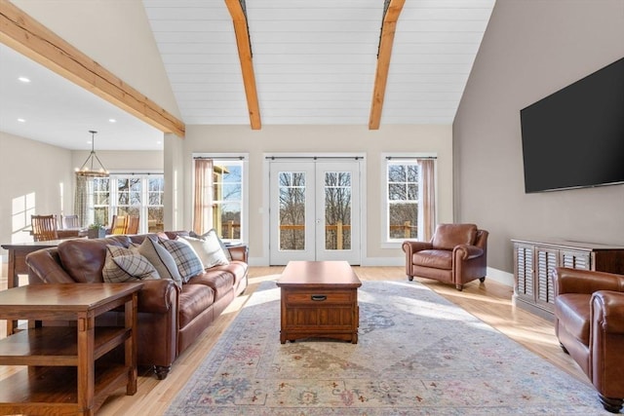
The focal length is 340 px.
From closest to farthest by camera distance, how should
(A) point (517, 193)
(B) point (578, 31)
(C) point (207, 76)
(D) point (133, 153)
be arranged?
(B) point (578, 31), (A) point (517, 193), (C) point (207, 76), (D) point (133, 153)

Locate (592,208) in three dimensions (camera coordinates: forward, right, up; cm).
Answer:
(341, 281, -1)

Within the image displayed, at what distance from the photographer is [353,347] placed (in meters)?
2.67

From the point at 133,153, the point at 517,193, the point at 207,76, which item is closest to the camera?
the point at 517,193

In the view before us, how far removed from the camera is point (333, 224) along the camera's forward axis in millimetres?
6691

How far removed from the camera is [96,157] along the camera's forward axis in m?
8.57

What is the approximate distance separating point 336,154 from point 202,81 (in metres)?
2.73

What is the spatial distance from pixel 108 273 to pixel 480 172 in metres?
5.47

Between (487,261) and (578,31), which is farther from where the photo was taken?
(487,261)

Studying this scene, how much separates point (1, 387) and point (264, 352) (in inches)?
59.3

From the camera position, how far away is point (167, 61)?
18.1 feet

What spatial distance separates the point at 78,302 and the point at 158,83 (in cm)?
472

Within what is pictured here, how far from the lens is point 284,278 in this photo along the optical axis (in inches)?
115

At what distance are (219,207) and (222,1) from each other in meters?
3.55

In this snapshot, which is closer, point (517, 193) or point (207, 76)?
point (517, 193)

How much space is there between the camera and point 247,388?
2074 millimetres

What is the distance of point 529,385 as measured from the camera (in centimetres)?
210

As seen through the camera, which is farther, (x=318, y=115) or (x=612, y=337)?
(x=318, y=115)

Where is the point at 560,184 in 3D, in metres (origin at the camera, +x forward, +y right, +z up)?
(3.70, 2.70, 0.25)

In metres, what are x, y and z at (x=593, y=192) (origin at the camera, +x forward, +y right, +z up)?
(3.39, 2.81, 0.16)

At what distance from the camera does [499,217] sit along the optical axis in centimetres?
515

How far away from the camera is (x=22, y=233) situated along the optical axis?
24.9ft

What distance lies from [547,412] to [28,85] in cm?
639
